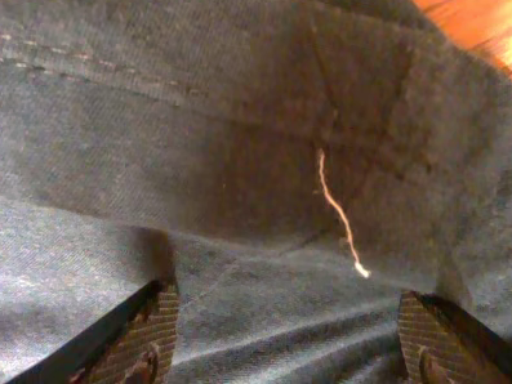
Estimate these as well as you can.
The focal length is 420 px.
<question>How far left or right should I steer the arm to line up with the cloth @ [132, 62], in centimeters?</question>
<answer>2.6 centimeters left.</answer>
